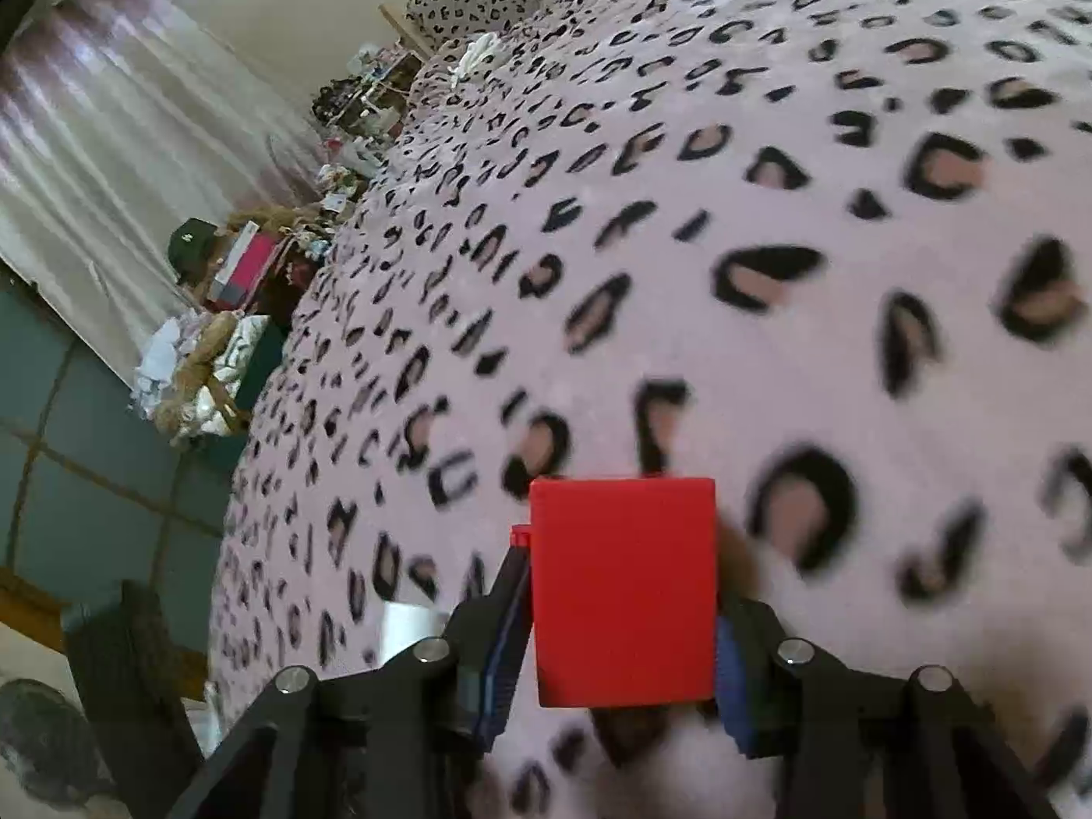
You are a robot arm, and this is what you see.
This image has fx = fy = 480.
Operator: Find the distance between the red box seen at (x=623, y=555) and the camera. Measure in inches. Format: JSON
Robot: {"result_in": 3.8}
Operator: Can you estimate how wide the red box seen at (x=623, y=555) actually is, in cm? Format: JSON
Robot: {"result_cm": 3.8}
